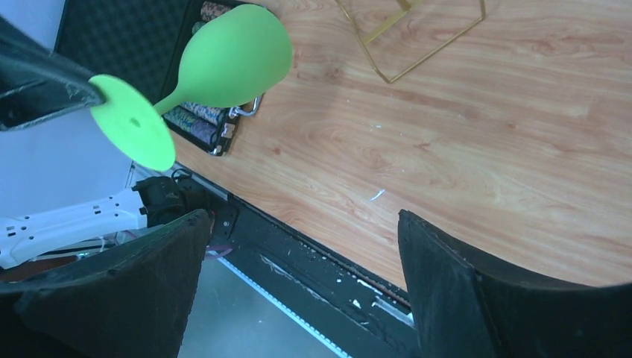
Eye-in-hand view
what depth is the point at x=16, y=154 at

Approx. 64.7 centimeters

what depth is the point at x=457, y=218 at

Approx. 42.8 centimeters

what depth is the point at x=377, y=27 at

Approx. 49.0 centimeters

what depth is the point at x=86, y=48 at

Approx. 63.2 centimeters

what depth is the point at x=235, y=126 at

Approx. 64.6 centimeters

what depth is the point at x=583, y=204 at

Approx. 35.9 centimeters

